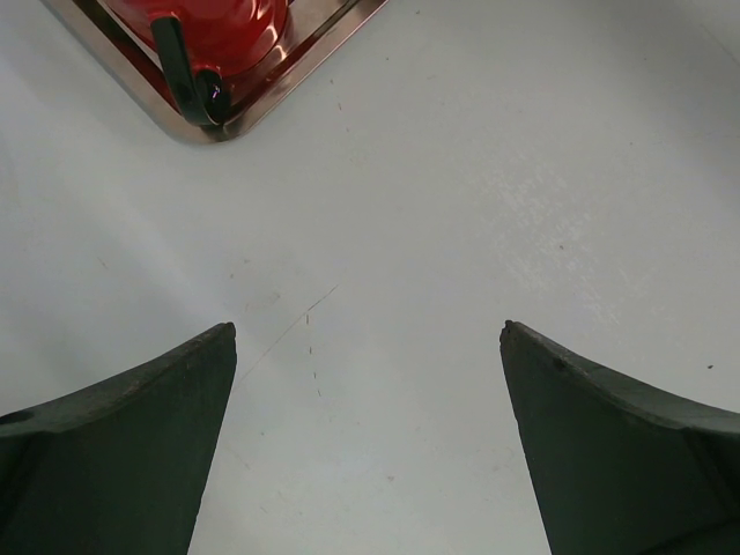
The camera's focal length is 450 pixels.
Depth reading at the spot at pixel (187, 264)? Report lengths in centimeters. Just the number. -> 26.8
Depth reading at the spot at pixel (701, 368)? Report lengths in centimeters. Just the number. -> 29.1
Depth reading at the spot at pixel (313, 375)? Report lengths in centimeters. Just the number. -> 27.7
Depth reading at the spot at pixel (689, 423)? Report lengths in centimeters. Just the number. -> 6.8
Depth reading at the spot at pixel (518, 149)? Report lengths in centimeters. Just the number. -> 27.3
Depth reading at the spot at pixel (111, 21)? Report lengths in centimeters. Just the number. -> 25.2
Find the distance between the spot at pixel (518, 149) and the spot at pixel (313, 375). Report lengths in centimeters. Just the number. -> 18.5
What's the spatial distance between the spot at pixel (111, 21) and the spot at pixel (601, 101)? Report lengths in centimeters. Just the number. -> 29.0
